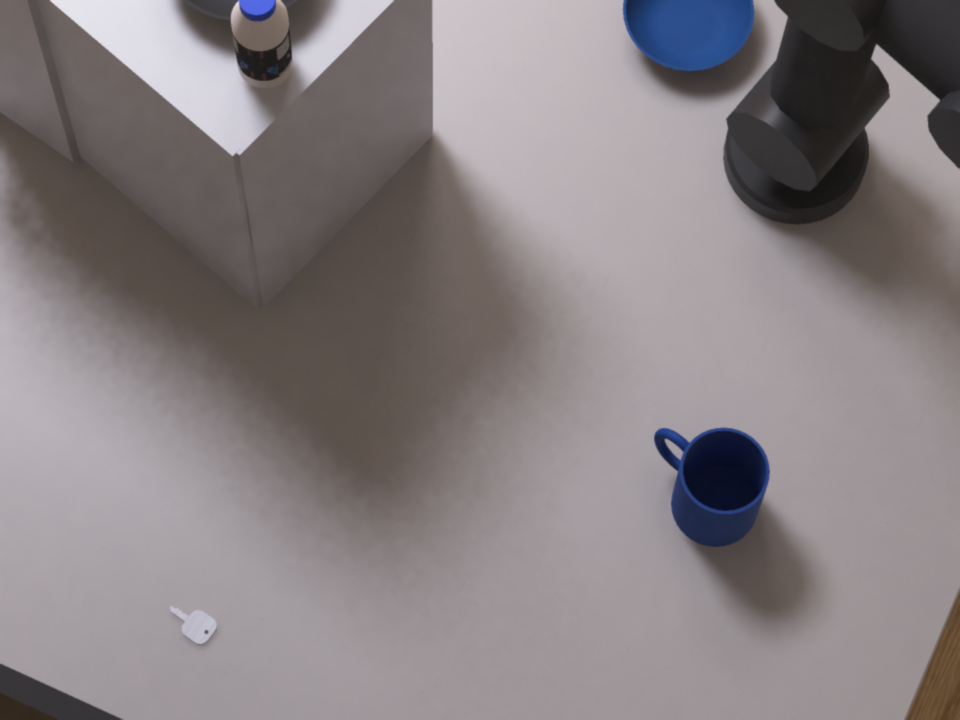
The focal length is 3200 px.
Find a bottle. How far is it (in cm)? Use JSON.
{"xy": [262, 42], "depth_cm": 261.6}
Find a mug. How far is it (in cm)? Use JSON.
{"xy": [716, 483], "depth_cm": 298.9}
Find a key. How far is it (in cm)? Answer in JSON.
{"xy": [196, 625], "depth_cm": 294.0}
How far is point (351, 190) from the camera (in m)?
3.01
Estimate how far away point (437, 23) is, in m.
3.14
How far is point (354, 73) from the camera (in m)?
2.78
